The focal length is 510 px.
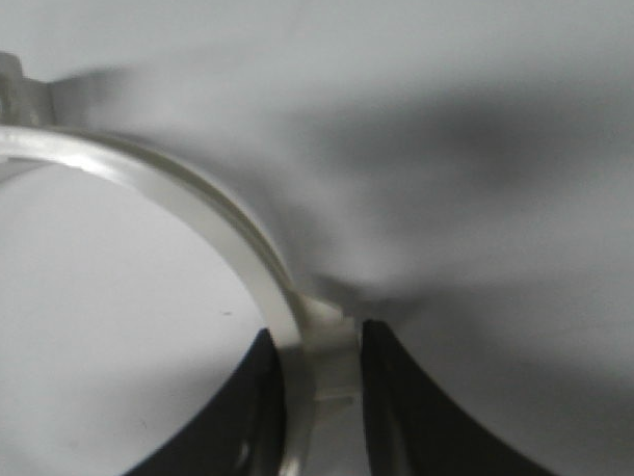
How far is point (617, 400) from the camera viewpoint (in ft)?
0.44

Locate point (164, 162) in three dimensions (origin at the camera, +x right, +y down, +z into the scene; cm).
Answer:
(-3.5, -1.7, 11.7)

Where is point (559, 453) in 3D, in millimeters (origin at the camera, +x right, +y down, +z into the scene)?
(63, 56, 136)

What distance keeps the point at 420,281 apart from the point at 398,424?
6.4 cm

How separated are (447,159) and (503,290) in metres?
0.04

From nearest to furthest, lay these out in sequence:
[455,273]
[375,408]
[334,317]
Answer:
1. [375,408]
2. [334,317]
3. [455,273]

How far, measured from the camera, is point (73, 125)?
140 mm

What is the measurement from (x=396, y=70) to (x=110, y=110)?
3.05 inches

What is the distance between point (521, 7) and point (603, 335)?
0.277 ft

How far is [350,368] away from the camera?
0.305 feet

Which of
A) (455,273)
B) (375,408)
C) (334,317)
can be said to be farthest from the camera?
(455,273)

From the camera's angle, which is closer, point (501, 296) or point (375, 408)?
point (375, 408)

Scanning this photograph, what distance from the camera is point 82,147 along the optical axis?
0.346 feet

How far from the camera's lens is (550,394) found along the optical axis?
13.5 centimetres

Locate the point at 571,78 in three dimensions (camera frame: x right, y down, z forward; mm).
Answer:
(63, -39, 126)

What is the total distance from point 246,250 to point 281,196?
0.123 ft

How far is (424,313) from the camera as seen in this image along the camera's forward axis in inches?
5.37

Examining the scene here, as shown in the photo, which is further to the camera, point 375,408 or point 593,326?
point 593,326

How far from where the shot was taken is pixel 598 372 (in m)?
0.13

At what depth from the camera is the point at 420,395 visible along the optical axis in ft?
0.26

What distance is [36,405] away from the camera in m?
0.15

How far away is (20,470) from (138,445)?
0.04 metres

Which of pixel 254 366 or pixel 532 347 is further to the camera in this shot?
pixel 532 347
